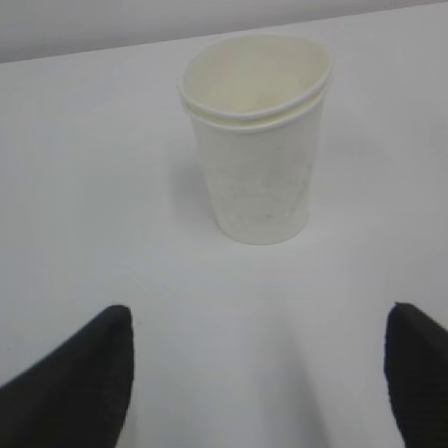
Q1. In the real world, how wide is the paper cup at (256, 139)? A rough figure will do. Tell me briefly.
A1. The paper cup at (256, 139): about 6 cm.

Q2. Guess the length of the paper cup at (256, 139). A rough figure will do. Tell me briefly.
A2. I'd guess 10 cm.

